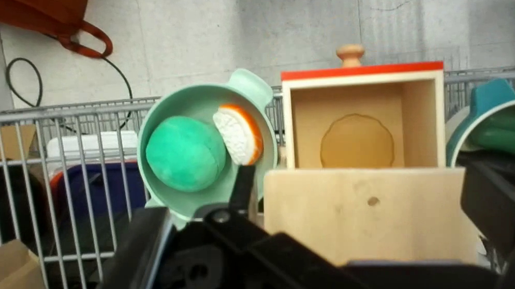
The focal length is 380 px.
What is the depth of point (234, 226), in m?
0.110
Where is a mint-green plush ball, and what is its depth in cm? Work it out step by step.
Position in the image: (184, 145)
Endpoints: (149, 140), (222, 168)
Span in pixels = √((222 − 149)² + (168 − 140)²) = 78 px
Actual span ≈ 6.5 cm
Distance from the camera = focal length × actual span / span in pixels = 380 × 6.5 / 78 = 31.7 cm
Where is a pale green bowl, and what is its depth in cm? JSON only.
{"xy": [193, 103], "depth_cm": 33.4}
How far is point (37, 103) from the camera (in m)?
1.078
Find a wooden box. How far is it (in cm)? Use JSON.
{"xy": [364, 110], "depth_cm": 34.4}
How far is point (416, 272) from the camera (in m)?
0.093
